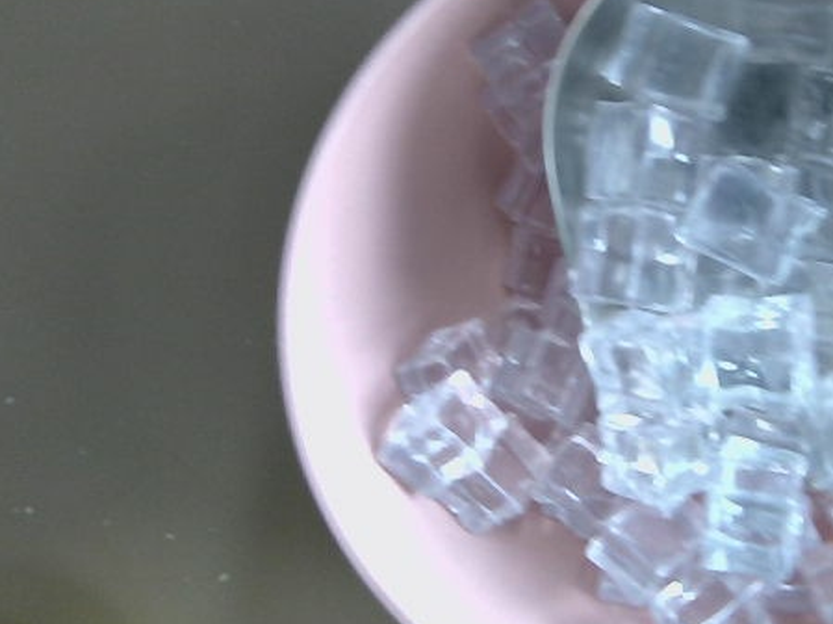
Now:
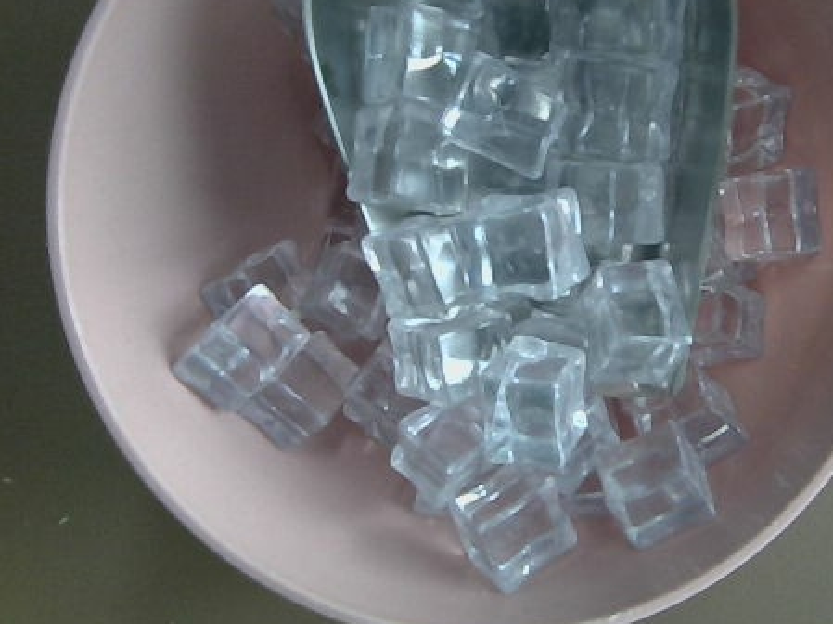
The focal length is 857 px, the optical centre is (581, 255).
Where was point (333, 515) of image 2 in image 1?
[526, 604]
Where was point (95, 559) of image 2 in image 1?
[252, 615]
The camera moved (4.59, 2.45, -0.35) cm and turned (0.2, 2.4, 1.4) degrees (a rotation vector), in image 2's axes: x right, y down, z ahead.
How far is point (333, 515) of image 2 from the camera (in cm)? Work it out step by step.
Same point in image 1: (526, 604)
Lens distortion: small
Corrected for the turn = (526, 604) rotated by (-0.2, -2.4, -1.4) degrees = (498, 610)
Parallax in x = 498 - 333 = 165 px
Pixels from centre = 498 - 581 = -83 px
Depth = (focal length * move right - pixels from centre * move ahead) / parallax = (857 * 4.59 - (-83) * (-0.35)) / 165 = (3933.63 - 29.05) / 165 = 3904.58 / 165 = 23.7 cm
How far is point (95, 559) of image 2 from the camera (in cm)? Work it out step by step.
Same point in image 1: (252, 615)
Lens distortion: small
Corrected for the turn = (252, 615) rotated by (-0.2, -2.4, -1.4) degrees = (219, 633)
Parallax in x = 219 - 95 = 124 px
Pixels from centre = 219 - 581 = -362 px
Depth = (focal length * move right - pixels from centre * move ahead) / parallax = (857 * 4.59 - (-362) * (-0.35)) / 124 = (3933.63 - 126.7) / 124 = 3806.93 / 124 = 30.7 cm
